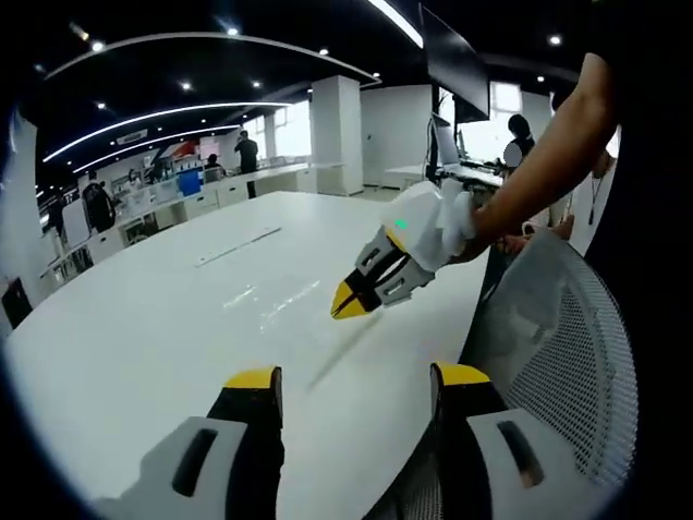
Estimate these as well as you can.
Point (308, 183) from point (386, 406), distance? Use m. approximately 3.231 m
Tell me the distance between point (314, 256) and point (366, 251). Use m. approximately 0.279 m
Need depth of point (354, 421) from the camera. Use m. approximately 0.192 m
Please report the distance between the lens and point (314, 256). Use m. approximately 0.531 m
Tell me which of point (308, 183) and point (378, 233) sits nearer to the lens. point (378, 233)
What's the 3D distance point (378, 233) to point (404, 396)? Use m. approximately 0.184 m
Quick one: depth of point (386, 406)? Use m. approximately 0.206 m
